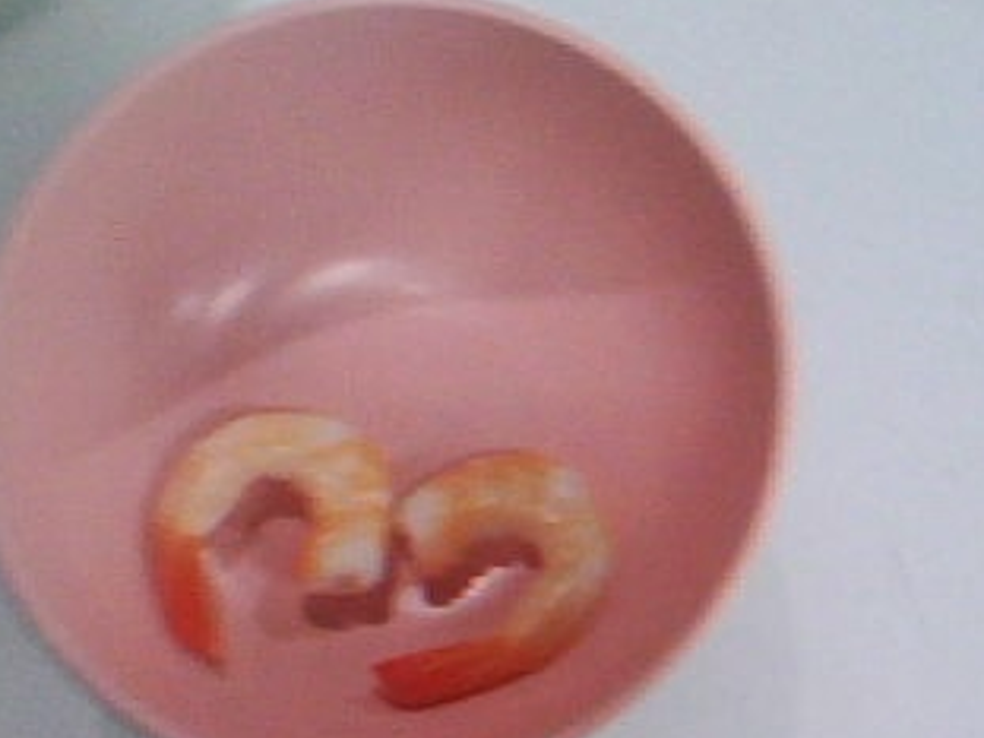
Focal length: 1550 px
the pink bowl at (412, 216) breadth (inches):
5.4
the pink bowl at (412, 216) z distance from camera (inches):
11.9
